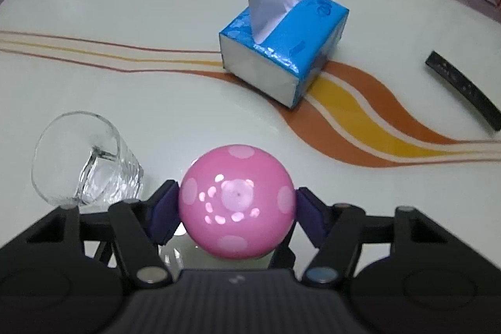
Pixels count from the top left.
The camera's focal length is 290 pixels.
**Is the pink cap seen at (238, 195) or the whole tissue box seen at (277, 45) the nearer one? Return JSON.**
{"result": "pink cap"}

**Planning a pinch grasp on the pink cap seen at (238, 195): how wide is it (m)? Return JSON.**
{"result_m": 0.054}

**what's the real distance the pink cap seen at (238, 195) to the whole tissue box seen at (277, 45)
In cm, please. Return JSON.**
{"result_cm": 19.1}

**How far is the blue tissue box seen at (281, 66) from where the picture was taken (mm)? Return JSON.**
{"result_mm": 271}

